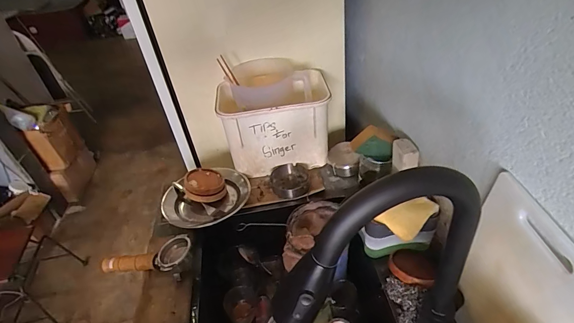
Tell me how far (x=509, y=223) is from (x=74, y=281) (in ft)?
7.184

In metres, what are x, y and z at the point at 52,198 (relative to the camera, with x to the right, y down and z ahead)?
(-1.484, 0.234, 2.152)

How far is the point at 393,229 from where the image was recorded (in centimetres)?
61.1

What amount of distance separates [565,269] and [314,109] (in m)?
0.552

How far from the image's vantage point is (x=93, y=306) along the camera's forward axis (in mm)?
1803

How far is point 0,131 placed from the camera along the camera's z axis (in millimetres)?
1946

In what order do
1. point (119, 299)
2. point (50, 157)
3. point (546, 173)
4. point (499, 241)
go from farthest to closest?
point (50, 157) > point (119, 299) > point (499, 241) > point (546, 173)

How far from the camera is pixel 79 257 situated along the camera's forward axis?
2.049 metres

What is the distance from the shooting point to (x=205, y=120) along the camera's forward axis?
40.96 inches

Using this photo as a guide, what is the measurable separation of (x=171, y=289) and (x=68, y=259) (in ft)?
5.438

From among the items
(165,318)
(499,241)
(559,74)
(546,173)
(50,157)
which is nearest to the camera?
(559,74)

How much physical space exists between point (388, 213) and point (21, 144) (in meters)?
2.300

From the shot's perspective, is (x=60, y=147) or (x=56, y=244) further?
(x=60, y=147)

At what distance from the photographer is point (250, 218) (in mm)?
824

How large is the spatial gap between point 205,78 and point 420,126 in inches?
22.21

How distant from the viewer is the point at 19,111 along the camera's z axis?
2.102m

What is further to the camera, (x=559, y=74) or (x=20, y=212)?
(x=20, y=212)

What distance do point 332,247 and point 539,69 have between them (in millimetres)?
292

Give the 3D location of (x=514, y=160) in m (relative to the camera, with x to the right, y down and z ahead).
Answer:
(0.282, -0.001, 0.422)

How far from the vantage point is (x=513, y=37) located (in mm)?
393

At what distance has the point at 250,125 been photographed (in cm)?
80.8

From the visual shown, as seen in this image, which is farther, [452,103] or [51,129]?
[51,129]

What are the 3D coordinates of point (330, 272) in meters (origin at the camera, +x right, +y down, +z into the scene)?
(0.041, 0.107, 0.327)
